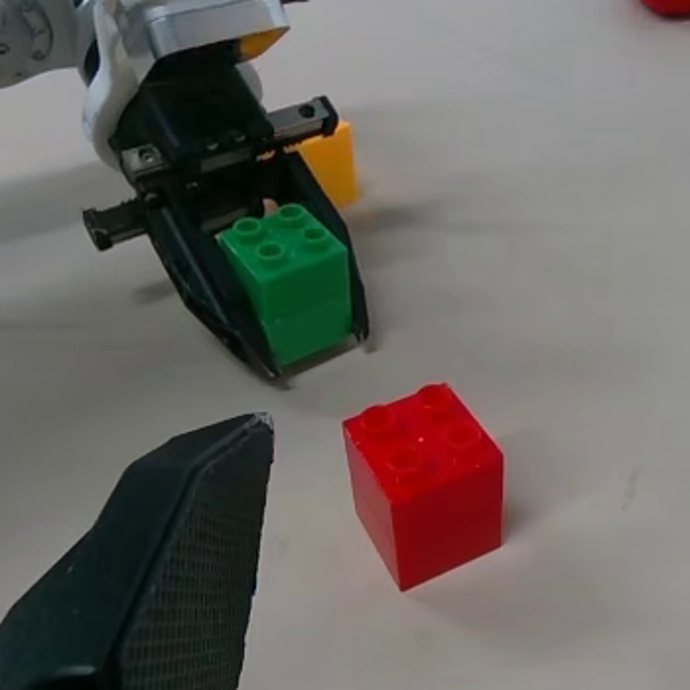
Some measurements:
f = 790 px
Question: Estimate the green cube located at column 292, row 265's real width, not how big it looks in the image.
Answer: ~3.4 centimeters

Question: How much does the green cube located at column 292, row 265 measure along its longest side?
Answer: ~4.8 centimeters

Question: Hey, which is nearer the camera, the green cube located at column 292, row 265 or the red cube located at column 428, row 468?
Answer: the red cube

